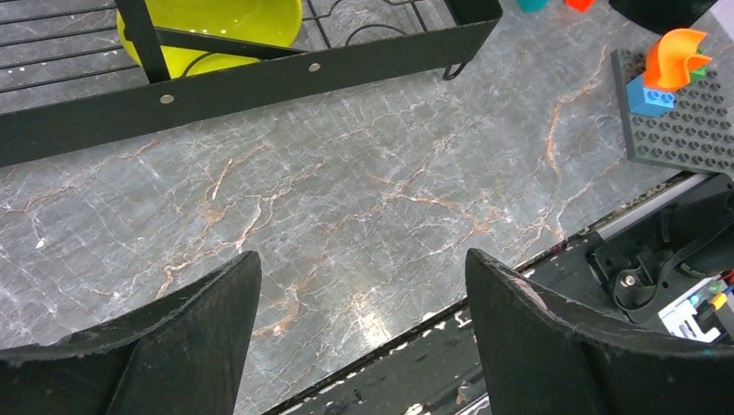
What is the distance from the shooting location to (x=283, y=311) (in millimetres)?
274

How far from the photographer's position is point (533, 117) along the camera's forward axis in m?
0.38

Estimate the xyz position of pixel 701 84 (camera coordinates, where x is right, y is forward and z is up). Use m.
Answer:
(0.358, 0.426, 0.132)

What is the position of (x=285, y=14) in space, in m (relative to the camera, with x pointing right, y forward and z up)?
(-0.055, 0.269, 0.130)

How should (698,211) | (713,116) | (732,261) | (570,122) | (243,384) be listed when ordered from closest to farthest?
(243,384) → (732,261) → (698,211) → (570,122) → (713,116)

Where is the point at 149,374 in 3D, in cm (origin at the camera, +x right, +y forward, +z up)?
(-4.0, 7.2, -3.0)

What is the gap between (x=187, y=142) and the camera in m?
0.29

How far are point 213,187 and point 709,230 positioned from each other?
383 millimetres

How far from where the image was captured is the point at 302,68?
265mm

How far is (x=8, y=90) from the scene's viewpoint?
0.26 m

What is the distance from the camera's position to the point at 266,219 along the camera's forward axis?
0.29m

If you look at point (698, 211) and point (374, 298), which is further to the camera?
point (698, 211)

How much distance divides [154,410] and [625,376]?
8.0cm

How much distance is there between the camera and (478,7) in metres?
0.33

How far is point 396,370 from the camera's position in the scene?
0.28 m

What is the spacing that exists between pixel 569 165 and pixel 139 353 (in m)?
0.38

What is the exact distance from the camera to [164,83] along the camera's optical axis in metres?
0.23

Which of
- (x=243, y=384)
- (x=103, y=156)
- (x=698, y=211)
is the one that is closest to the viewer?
(x=243, y=384)

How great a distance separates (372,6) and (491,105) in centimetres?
14.4

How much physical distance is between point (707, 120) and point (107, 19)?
56.9 cm

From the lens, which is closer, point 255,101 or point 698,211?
point 255,101

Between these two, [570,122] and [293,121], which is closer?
[293,121]

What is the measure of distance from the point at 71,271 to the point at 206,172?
105 millimetres
